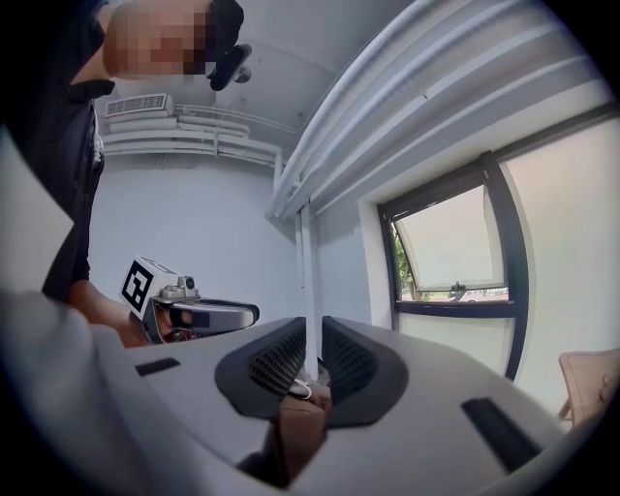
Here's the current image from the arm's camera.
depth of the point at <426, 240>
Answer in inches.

42.6 in

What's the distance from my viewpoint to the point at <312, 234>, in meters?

1.851 m

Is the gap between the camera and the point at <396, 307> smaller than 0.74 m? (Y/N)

N

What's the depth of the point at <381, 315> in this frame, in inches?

41.5 in

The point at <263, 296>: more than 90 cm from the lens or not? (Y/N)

Y

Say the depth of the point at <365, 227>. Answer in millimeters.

1143 mm

